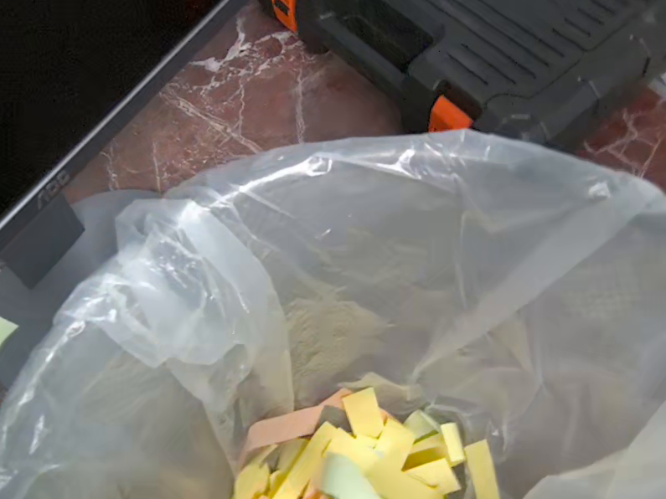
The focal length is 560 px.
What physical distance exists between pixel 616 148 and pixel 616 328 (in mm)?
386

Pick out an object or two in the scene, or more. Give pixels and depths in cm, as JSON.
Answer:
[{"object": "bag-lined bin", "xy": [621, 364], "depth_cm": 20.4}]

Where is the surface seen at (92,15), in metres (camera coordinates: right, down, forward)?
(-0.115, -0.105, 0.262)

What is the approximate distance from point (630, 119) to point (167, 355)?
0.518 m

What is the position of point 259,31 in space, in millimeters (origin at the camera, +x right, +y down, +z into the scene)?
(-83, -225, 618)

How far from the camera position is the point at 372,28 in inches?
21.16

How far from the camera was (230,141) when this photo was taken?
0.543 metres

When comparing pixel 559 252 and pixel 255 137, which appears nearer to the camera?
pixel 559 252

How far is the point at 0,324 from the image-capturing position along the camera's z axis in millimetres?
291

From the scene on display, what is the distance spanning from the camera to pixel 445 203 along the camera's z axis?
0.189 m

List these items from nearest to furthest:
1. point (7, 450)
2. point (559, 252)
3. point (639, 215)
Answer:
1. point (7, 450)
2. point (639, 215)
3. point (559, 252)

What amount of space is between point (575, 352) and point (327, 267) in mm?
99

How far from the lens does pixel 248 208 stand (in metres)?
0.179

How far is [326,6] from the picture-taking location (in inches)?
21.38

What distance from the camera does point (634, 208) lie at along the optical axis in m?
0.172

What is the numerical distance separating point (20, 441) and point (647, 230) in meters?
0.185

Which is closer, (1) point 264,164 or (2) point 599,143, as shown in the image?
(1) point 264,164

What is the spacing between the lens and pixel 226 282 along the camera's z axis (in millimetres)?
181
